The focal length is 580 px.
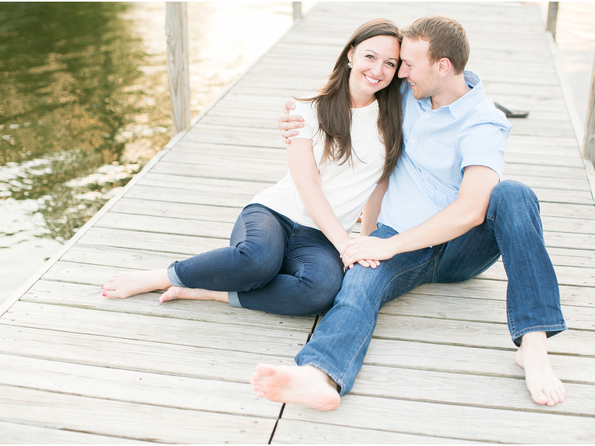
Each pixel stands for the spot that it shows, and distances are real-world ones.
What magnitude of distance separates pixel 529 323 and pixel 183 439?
938mm

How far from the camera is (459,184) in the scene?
1768mm

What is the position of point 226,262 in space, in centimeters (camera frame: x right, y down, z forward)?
(-21, 12, 169)

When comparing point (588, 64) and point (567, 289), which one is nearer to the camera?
point (567, 289)

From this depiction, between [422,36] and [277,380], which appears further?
[422,36]

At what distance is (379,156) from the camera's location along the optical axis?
1836 mm

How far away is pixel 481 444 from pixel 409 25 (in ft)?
3.78

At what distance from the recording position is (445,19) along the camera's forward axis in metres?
1.71

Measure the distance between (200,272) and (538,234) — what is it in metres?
0.96

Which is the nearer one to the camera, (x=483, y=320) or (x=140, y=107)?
(x=483, y=320)

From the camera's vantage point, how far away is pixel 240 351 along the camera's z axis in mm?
1654

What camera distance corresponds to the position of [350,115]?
182 centimetres

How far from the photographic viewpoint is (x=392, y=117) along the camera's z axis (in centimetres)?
184

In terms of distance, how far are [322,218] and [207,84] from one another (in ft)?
13.3

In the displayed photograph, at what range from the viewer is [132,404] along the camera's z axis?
1.45 meters

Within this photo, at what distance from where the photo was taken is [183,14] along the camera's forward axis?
10.5 ft

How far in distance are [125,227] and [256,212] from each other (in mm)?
752

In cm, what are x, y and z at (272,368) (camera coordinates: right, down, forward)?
(-6, 33, 132)

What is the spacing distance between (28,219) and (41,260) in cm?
46

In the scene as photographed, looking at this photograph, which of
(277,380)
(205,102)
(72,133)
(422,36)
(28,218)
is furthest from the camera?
(205,102)

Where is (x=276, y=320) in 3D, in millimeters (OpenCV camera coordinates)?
(-65, 303, 1797)

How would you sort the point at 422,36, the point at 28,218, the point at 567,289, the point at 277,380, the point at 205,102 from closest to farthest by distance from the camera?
1. the point at 277,380
2. the point at 422,36
3. the point at 567,289
4. the point at 28,218
5. the point at 205,102

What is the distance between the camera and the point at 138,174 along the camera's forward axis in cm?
279
